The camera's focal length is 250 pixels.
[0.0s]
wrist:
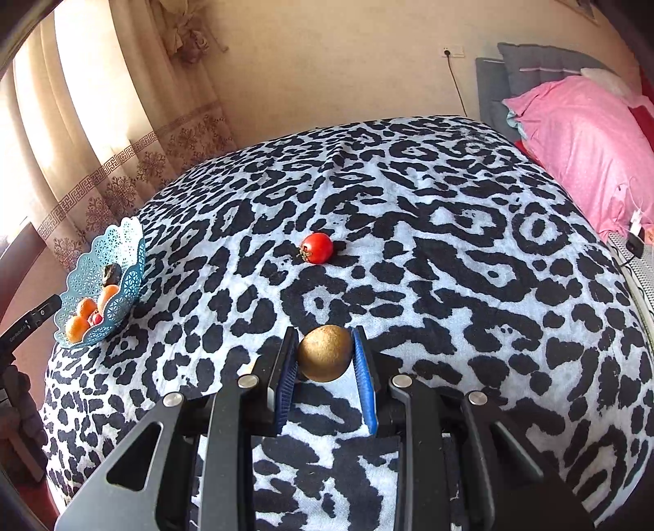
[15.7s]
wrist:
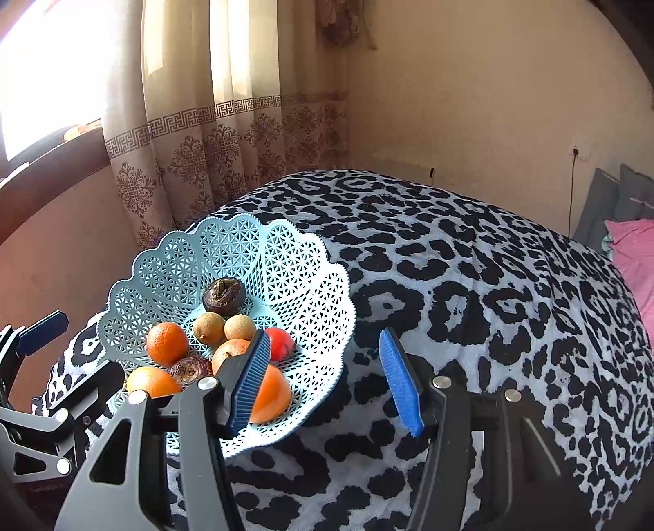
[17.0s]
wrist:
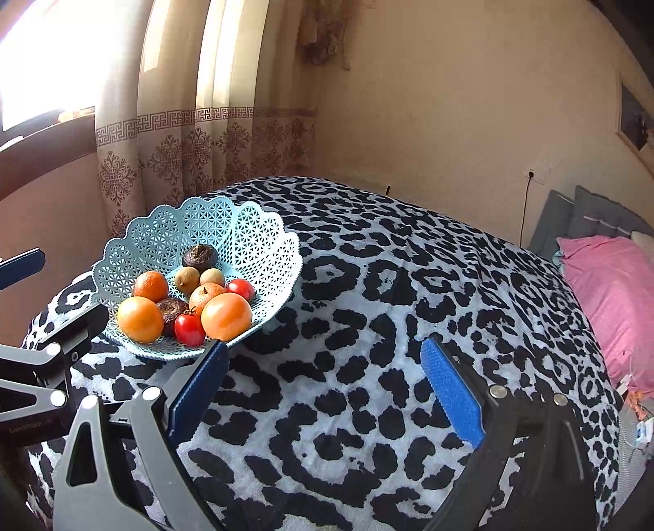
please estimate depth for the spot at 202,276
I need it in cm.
About 23.2 cm.
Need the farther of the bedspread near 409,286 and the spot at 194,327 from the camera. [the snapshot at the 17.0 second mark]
I think the bedspread near 409,286.
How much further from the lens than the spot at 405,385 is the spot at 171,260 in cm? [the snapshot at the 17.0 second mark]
By about 7.0 cm.
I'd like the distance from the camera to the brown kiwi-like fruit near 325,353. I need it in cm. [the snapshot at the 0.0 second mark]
Its depth is about 10.4 cm.
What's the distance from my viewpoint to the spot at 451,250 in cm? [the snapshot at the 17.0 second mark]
I'd estimate 38.4 cm.
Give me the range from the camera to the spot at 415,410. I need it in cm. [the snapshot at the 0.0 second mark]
Estimated at 6.1 cm.
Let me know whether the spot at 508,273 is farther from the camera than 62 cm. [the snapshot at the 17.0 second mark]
no
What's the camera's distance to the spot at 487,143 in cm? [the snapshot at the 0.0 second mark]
It's roughly 28.9 cm from the lens.
